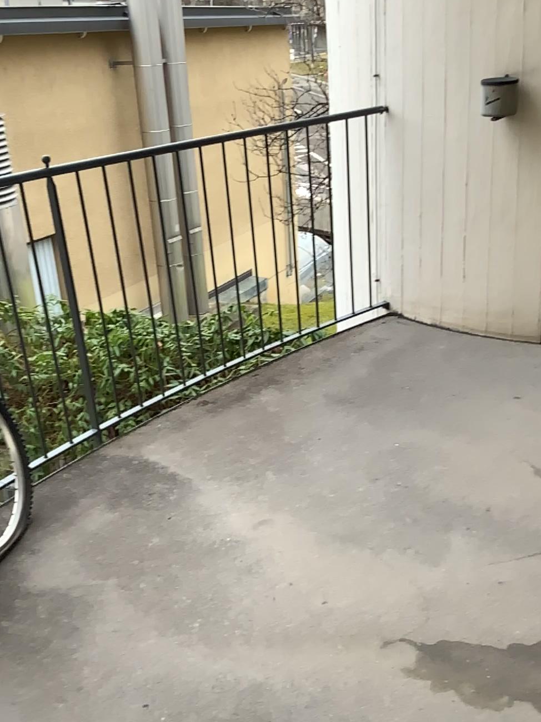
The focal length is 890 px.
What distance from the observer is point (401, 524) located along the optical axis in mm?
2672

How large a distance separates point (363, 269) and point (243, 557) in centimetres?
256

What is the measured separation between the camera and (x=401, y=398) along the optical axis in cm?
357

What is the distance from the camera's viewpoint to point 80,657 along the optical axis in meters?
2.15

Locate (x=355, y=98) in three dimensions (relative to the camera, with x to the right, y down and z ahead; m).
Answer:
(0.42, -1.29, 4.42)

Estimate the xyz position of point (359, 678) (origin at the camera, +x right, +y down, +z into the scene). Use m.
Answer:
(0.21, 0.74, 2.04)

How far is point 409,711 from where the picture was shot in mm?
1925

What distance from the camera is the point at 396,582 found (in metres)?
2.39

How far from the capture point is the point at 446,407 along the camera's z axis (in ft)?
11.4

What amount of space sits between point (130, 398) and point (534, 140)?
205cm

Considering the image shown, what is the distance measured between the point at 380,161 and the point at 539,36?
1077 mm

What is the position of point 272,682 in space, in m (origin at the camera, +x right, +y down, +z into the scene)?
(0.00, 0.74, 2.03)

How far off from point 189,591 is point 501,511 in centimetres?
100

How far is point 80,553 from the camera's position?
2.61 metres

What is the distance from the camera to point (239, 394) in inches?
145

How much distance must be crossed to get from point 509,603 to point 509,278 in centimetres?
211

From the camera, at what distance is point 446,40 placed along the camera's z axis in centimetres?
388
